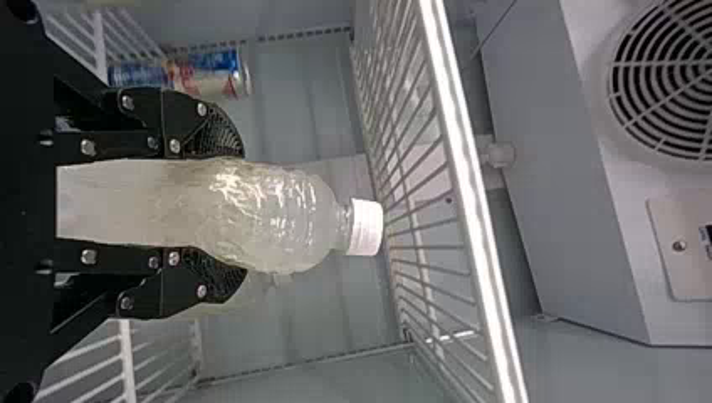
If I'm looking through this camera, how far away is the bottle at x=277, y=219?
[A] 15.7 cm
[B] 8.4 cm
[A] 15.7 cm
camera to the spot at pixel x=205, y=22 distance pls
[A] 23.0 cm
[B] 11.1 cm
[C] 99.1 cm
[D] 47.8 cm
[D] 47.8 cm
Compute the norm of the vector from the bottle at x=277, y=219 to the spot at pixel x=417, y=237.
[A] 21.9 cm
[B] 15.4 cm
[A] 21.9 cm
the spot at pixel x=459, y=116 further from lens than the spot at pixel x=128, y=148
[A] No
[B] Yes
[B] Yes
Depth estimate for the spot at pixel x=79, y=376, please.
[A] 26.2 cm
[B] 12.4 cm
[A] 26.2 cm
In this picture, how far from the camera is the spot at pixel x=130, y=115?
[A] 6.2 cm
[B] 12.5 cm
[B] 12.5 cm
